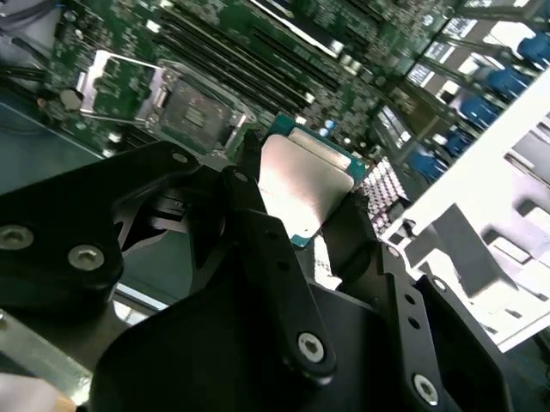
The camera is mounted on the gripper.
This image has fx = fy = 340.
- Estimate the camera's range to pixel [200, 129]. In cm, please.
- approx. 34.0 cm
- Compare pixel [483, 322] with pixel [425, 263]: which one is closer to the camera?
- pixel [425, 263]
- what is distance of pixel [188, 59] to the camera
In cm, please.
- approx. 30.9 cm
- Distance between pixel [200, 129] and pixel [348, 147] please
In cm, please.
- approx. 14.7 cm
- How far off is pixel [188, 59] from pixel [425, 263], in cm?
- approx. 32.2 cm
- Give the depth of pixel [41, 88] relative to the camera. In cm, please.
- approx. 35.1 cm
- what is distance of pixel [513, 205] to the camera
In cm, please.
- approx. 37.0 cm
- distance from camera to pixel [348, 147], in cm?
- approx. 33.2 cm
